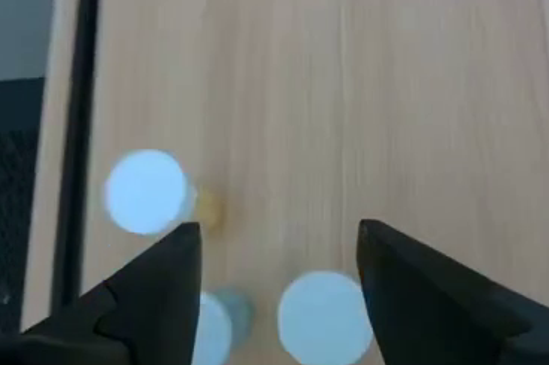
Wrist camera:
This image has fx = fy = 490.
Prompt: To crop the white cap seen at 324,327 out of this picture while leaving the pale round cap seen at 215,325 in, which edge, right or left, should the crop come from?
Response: Right.

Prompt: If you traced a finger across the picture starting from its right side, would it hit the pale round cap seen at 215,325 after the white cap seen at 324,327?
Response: Yes.

